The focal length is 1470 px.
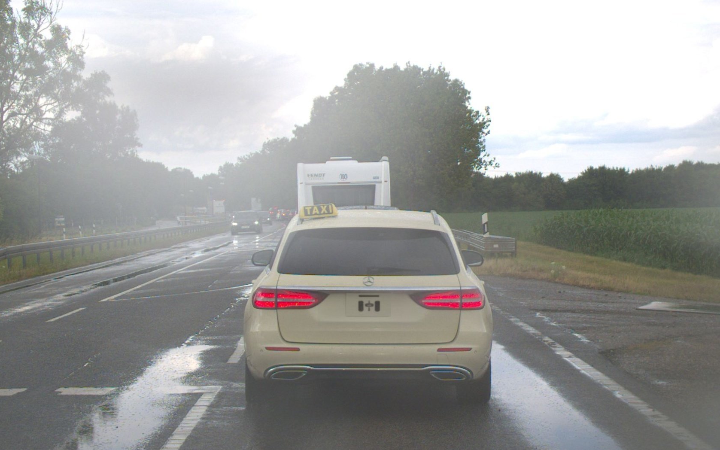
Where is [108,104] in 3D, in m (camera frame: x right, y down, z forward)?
(-10.46, -4.98, 61.10)

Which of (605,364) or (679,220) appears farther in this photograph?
(679,220)

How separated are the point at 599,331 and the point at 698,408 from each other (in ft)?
21.0

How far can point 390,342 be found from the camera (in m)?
10.0

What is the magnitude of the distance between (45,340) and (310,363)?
816cm

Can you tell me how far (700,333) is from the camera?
60.8 ft

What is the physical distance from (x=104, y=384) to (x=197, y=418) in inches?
95.0

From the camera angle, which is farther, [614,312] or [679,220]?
[679,220]

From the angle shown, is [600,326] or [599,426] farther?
[600,326]

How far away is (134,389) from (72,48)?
48801mm

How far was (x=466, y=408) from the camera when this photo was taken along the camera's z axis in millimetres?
10417

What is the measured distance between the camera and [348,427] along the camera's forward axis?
10110 millimetres

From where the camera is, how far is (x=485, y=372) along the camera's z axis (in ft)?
32.9

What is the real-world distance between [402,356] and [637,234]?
1756 inches

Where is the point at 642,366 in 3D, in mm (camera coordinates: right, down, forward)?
(2774, 1384, 14469)

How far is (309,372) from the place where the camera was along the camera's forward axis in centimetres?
1000

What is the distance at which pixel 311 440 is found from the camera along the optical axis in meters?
9.96

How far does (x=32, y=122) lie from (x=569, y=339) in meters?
47.1

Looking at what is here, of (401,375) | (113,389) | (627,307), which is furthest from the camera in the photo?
(627,307)

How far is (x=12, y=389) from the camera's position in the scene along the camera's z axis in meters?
12.6

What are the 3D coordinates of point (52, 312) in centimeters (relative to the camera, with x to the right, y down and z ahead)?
(-465, 131, 2221)

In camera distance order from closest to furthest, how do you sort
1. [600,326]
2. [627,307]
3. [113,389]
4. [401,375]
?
[401,375]
[113,389]
[600,326]
[627,307]

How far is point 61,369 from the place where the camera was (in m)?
14.1
